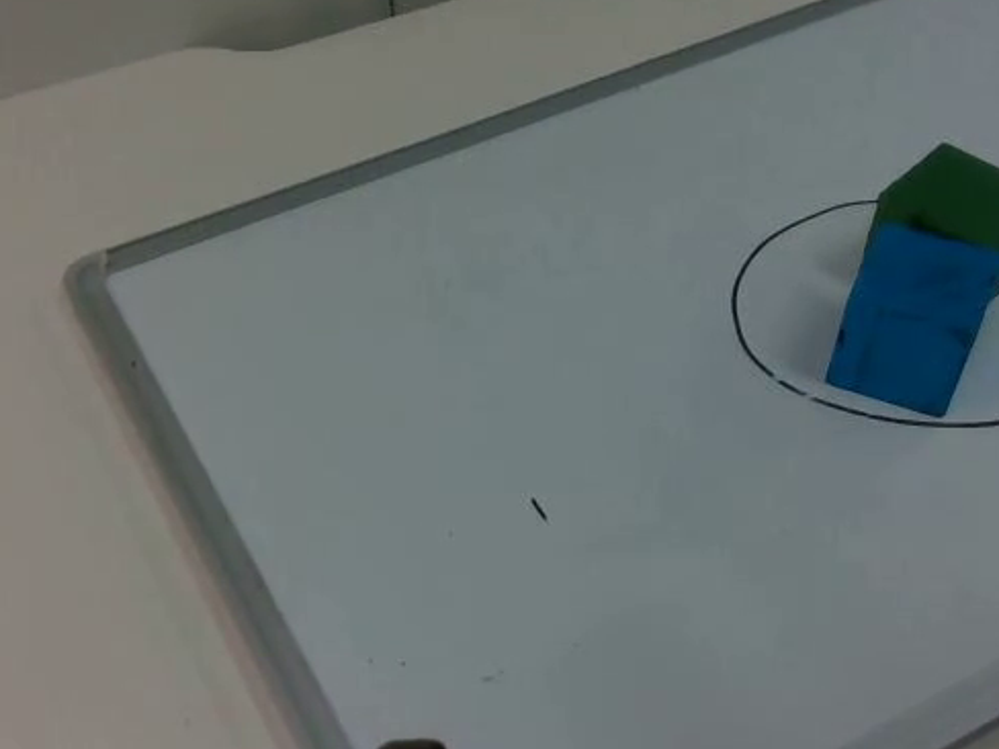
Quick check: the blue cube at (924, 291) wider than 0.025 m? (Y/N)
Y
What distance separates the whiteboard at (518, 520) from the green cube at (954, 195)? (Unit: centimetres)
22.5
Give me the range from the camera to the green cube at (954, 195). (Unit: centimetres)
51.7
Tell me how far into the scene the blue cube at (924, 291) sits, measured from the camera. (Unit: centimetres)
48.2
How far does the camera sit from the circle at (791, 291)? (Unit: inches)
22.1
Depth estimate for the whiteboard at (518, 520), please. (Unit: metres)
0.482
